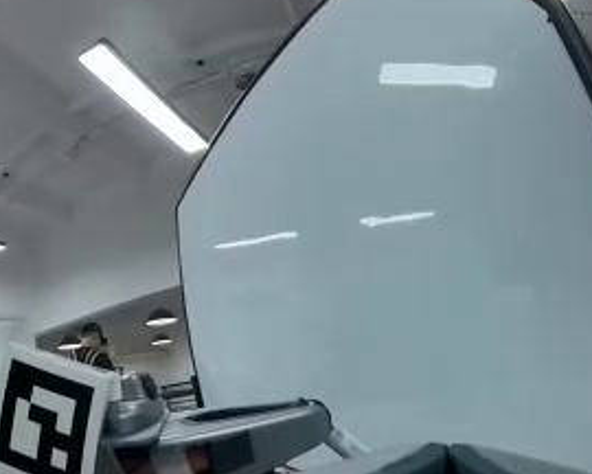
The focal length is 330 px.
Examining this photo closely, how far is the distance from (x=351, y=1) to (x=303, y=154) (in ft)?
0.85

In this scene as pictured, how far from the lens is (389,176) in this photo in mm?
386

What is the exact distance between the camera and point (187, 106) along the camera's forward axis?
136.72 inches

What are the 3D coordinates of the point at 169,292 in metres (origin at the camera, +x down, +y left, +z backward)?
(0.699, 1.704, -4.700)

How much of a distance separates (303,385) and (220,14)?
2.96 meters

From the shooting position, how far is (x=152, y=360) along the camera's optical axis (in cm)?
507.1

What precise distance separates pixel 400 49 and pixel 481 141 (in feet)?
0.61

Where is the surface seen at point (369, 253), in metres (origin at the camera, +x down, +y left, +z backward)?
(0.020, -0.088, -0.408)

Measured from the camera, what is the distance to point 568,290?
0.20m

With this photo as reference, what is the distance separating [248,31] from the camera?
278.2 cm

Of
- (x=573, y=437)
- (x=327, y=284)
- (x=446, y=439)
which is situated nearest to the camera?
(x=573, y=437)

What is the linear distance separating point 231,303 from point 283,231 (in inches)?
11.20

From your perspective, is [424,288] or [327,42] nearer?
[424,288]

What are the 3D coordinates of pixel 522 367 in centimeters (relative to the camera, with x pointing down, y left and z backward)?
(11.7, -19.2, -22.8)

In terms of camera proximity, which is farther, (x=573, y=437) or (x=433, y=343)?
(x=433, y=343)

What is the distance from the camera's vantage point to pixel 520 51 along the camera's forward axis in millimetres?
252

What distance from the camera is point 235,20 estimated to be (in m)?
2.68

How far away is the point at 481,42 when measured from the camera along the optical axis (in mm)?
290

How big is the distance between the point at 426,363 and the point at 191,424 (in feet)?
0.78

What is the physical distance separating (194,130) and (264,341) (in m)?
2.47

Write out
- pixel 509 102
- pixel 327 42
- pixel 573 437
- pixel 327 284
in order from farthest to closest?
pixel 327 42 → pixel 327 284 → pixel 509 102 → pixel 573 437

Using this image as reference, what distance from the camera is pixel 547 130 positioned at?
226 millimetres

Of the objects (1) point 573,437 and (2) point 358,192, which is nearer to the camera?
(1) point 573,437
